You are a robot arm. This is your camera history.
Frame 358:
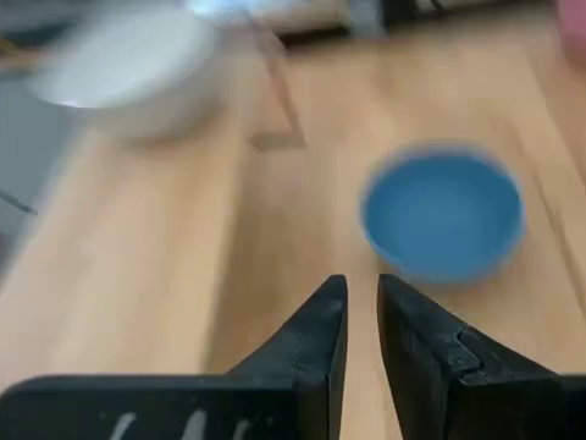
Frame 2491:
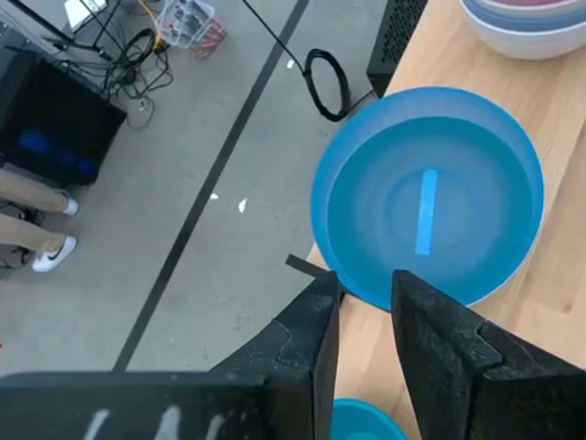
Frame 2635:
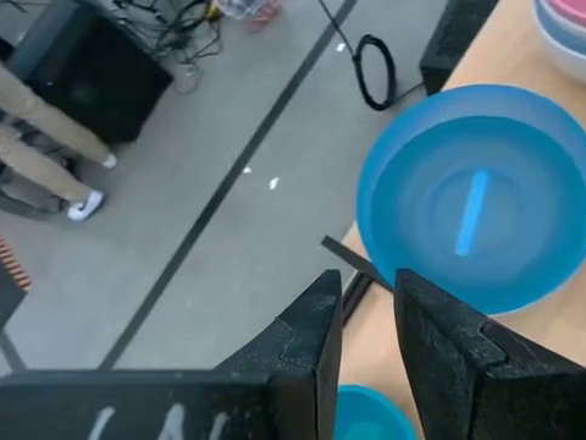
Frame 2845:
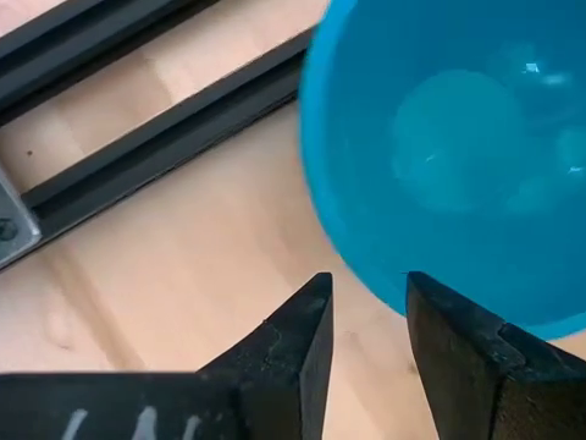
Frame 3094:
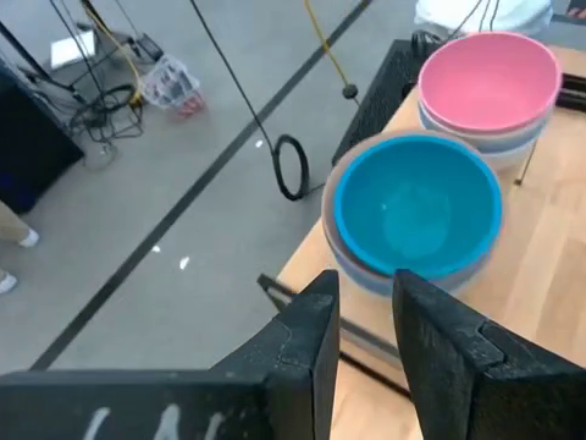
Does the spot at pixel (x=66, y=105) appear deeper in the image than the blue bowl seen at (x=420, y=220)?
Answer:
Yes
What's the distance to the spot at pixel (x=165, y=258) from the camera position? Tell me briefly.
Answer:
I'd estimate 71.1 in.
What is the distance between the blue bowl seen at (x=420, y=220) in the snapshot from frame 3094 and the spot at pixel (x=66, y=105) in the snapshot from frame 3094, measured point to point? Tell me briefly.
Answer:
approx 106.3 in
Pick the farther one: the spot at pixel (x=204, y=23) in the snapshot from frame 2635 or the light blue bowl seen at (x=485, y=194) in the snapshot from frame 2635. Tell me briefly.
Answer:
The spot at pixel (x=204, y=23) in the snapshot from frame 2635, it's more distant.
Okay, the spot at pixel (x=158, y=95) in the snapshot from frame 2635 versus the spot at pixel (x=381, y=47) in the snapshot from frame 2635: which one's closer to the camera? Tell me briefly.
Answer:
The spot at pixel (x=381, y=47) in the snapshot from frame 2635 is in front.
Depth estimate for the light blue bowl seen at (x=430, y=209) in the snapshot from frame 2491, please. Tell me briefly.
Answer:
Its depth is about 12.4 in.
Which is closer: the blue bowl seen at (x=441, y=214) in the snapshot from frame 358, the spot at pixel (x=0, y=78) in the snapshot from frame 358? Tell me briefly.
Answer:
The nearer one is the blue bowl seen at (x=441, y=214) in the snapshot from frame 358.
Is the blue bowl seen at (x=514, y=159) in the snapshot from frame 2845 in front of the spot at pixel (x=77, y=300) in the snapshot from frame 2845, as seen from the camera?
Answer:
Yes
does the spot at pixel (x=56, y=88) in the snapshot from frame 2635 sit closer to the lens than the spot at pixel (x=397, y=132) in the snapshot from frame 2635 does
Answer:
No
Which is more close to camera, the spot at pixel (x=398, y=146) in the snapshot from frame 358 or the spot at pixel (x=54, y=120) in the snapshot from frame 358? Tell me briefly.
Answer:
The spot at pixel (x=398, y=146) in the snapshot from frame 358, I think.
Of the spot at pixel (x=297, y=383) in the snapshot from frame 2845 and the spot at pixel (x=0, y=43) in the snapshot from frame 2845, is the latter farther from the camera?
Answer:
Yes
